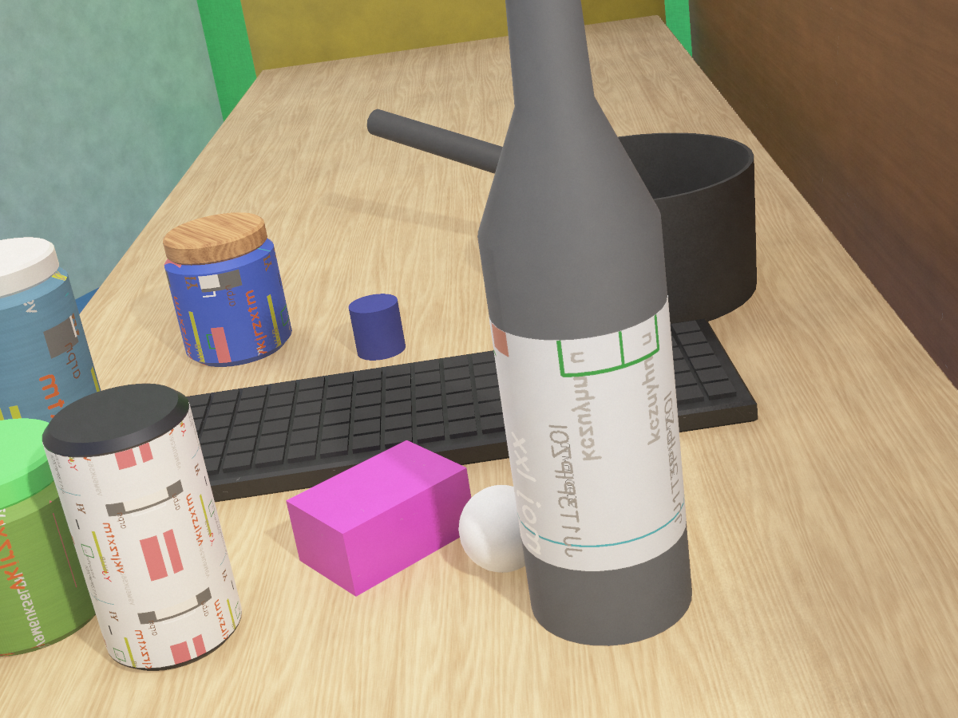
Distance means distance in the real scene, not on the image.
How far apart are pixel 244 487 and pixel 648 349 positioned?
0.31m

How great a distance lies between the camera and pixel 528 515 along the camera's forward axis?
0.56 metres

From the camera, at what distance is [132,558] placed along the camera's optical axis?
0.57 metres

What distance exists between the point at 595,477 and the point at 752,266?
41.4cm

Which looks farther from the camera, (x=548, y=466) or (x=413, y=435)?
(x=413, y=435)

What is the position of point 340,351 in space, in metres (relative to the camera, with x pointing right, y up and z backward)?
(-0.100, 0.005, -0.923)

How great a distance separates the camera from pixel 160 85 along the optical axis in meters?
4.20

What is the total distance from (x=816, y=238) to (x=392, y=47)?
1.13 m

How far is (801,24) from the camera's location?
4.062 feet

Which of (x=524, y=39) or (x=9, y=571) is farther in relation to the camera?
(x=9, y=571)

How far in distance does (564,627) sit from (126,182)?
3798 mm

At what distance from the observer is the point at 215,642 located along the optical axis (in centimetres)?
60.3

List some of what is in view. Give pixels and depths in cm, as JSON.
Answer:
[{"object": "jar", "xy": [227, 289], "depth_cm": 89.6}, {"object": "can", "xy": [144, 524], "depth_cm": 56.6}]

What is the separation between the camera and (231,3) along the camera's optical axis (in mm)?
4225

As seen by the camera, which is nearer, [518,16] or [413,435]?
[518,16]

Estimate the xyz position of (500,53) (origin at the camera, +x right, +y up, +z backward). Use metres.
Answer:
(0.031, 0.442, -1.855)

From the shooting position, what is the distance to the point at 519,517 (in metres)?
0.58

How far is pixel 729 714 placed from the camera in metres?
0.52
